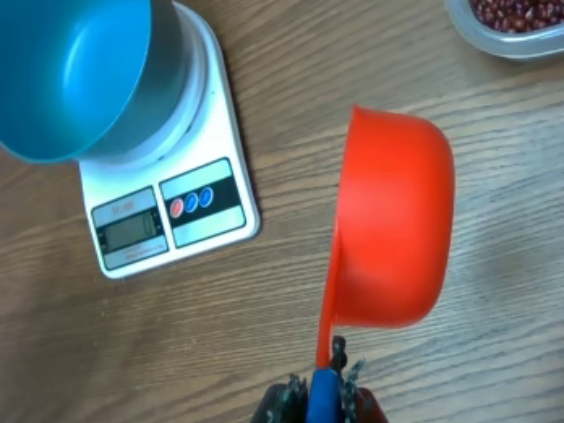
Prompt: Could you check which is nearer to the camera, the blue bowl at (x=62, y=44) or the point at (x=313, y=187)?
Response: The point at (x=313, y=187)

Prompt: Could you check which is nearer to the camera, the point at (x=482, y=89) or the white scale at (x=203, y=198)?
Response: The point at (x=482, y=89)

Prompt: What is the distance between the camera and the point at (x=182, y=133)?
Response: Approximately 41.6 centimetres

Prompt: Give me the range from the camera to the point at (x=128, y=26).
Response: Approximately 44.2 centimetres

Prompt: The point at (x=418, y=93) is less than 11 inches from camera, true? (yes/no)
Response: No

